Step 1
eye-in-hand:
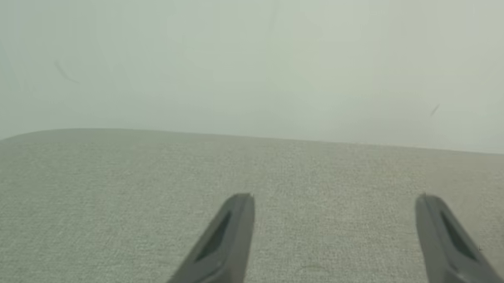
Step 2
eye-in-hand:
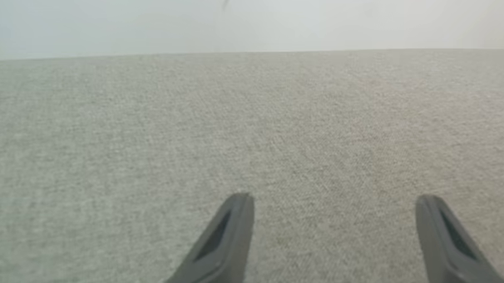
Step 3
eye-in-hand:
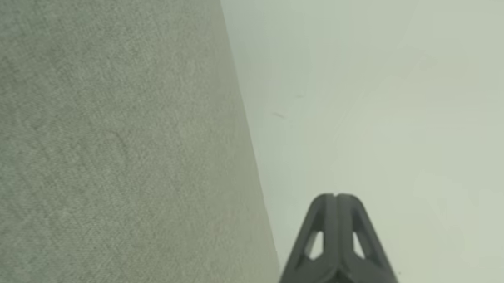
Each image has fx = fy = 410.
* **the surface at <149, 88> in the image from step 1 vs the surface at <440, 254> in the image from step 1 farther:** The surface at <149, 88> in the image from step 1
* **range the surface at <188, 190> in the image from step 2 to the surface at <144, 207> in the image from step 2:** 1.4 cm
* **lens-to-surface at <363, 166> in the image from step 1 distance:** 40.6 cm
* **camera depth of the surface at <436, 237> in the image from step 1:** 8.6 cm
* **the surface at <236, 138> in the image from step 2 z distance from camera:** 15.4 cm
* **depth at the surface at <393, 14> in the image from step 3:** 53.0 cm
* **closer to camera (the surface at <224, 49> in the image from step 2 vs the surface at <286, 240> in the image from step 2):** The surface at <286, 240> in the image from step 2
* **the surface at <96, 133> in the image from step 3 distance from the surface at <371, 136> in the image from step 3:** 49.7 cm
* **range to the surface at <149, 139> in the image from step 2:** 15.1 cm
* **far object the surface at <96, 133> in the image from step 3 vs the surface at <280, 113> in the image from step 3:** The surface at <280, 113> in the image from step 3
